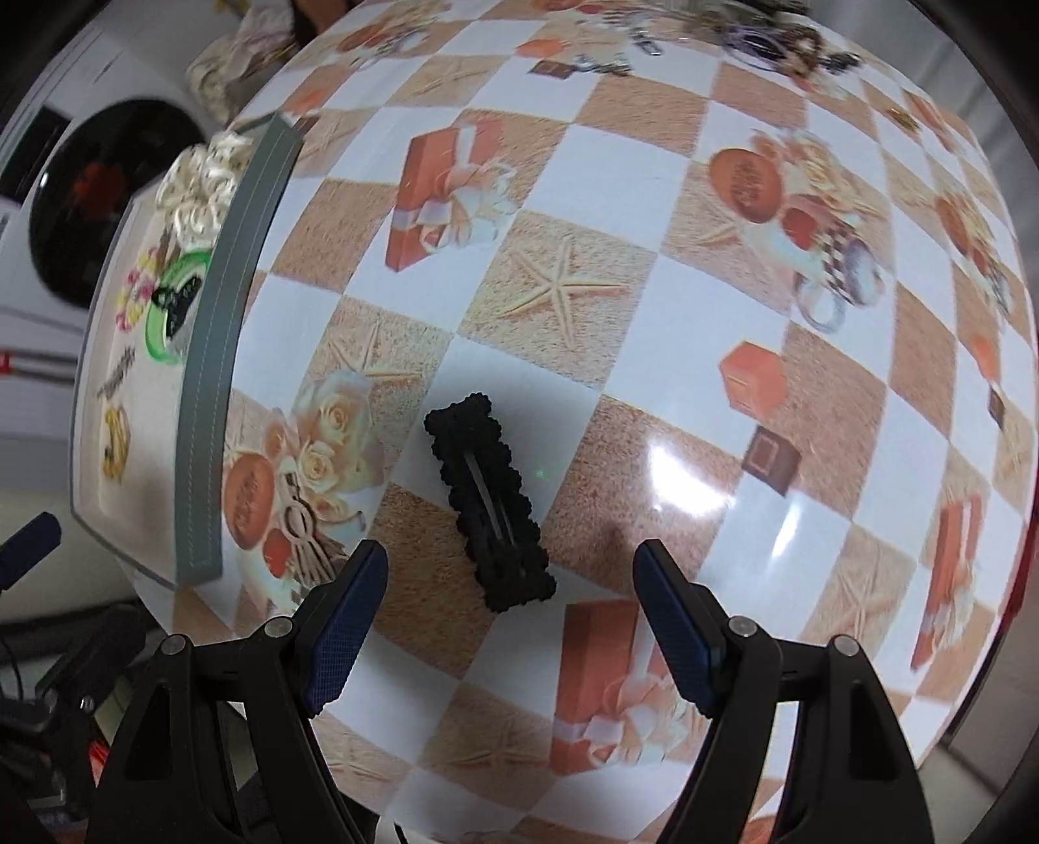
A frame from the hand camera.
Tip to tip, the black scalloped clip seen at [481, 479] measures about 8.0 centimeters.
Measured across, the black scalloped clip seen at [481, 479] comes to 2.5 centimeters.
